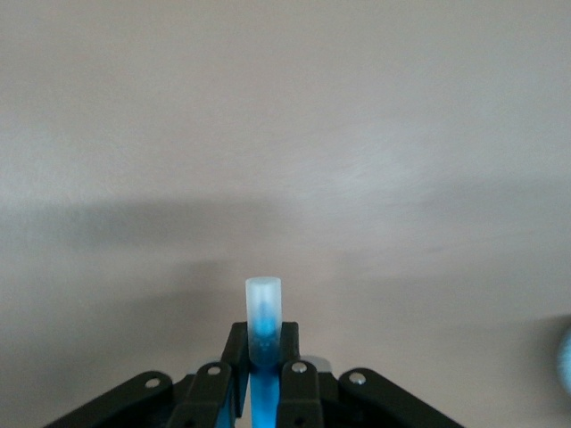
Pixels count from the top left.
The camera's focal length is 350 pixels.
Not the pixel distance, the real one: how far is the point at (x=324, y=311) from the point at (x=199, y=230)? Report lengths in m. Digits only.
0.111
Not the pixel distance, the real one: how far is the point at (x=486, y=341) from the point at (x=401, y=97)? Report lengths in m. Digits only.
0.202
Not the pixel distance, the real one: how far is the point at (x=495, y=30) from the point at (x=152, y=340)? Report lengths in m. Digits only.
0.346
